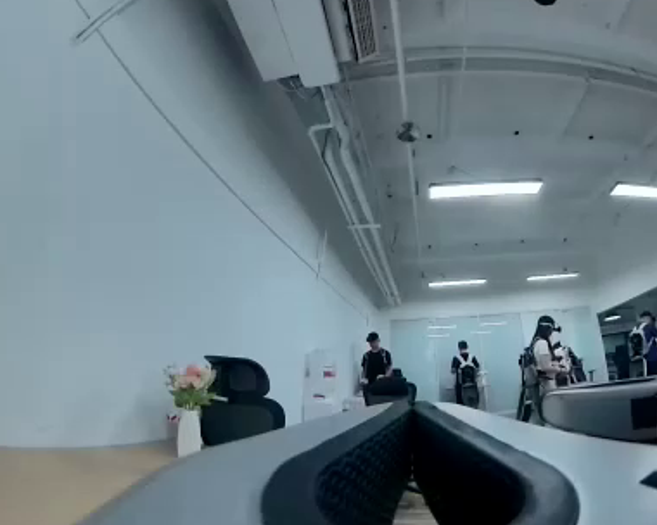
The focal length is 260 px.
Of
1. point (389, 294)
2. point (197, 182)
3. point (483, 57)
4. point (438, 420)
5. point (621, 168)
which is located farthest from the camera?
point (389, 294)

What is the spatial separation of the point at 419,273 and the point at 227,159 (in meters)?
4.979

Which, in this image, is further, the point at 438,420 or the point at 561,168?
the point at 561,168

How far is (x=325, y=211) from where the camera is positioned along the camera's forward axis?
129.99 inches

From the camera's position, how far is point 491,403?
4.096 meters

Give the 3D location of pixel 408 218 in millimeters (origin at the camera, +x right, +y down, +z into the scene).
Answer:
(1395, -802, 4434)

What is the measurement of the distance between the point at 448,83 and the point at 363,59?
46.59 inches

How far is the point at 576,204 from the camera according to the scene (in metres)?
3.105

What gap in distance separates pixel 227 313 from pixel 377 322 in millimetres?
4470

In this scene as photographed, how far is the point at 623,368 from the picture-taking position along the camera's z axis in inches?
101.41

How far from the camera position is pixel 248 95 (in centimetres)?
181.4

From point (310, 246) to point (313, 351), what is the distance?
1.083 metres

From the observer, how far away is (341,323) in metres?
3.525

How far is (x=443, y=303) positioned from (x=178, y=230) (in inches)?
205.66

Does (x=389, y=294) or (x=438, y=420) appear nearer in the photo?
(x=438, y=420)

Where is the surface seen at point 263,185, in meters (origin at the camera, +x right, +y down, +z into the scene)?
(-0.512, -0.589, 2.045)

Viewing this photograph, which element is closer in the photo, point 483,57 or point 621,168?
point 483,57

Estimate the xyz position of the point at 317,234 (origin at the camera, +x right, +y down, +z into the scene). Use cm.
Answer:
(-13.2, -32.6, 303.7)

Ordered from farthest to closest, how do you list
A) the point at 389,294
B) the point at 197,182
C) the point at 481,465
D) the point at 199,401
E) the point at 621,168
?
the point at 389,294, the point at 621,168, the point at 197,182, the point at 199,401, the point at 481,465

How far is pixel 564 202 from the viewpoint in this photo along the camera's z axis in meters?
3.156

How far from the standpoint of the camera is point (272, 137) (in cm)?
216.0

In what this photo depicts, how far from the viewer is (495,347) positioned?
4.472 meters

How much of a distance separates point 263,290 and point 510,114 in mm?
3039
